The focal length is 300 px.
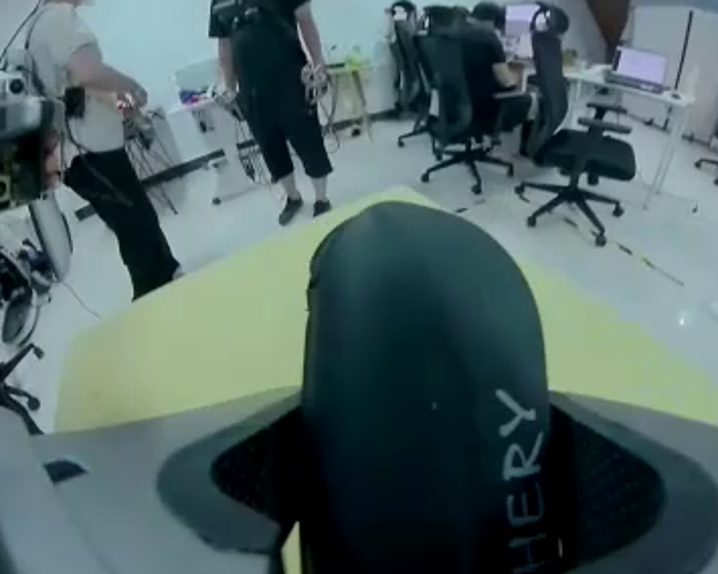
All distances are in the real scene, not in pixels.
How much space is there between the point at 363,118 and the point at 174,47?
198.8 centimetres

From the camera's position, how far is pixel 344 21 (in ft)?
8.116

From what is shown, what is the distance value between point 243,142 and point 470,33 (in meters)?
2.416

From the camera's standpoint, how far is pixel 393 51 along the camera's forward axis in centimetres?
198.6

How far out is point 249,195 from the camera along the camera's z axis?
2345 millimetres

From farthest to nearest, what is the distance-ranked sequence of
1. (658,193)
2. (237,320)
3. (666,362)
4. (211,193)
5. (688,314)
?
(211,193), (658,193), (688,314), (237,320), (666,362)

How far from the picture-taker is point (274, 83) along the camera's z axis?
1.189 m

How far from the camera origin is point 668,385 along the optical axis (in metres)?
0.208

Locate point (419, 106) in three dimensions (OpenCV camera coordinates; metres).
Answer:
(0.438, -1.442, 2.132)

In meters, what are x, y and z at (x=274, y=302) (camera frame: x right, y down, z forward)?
(-0.108, 0.020, 0.392)

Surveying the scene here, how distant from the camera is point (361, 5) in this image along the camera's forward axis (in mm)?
2406

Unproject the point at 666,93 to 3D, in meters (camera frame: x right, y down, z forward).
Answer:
(1.696, -1.078, 0.950)

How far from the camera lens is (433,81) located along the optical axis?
1564mm

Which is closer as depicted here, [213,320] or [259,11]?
[213,320]

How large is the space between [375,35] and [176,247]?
9.294 feet

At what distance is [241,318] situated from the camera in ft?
1.253

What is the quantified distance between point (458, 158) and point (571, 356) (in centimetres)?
194.1

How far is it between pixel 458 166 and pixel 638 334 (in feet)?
6.982

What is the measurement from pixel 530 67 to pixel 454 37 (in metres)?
0.965

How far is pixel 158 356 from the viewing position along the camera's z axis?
364 millimetres

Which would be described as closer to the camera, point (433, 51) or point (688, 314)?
point (688, 314)

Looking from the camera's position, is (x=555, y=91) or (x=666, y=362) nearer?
(x=666, y=362)

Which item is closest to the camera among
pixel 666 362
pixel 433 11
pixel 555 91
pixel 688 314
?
pixel 666 362
